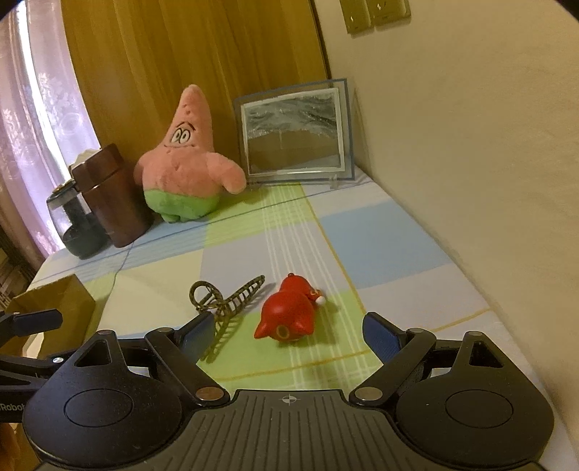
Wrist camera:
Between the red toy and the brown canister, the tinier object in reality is the red toy.
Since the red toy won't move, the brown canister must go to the right in the image to meet it.
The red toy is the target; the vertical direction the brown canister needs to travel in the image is down.
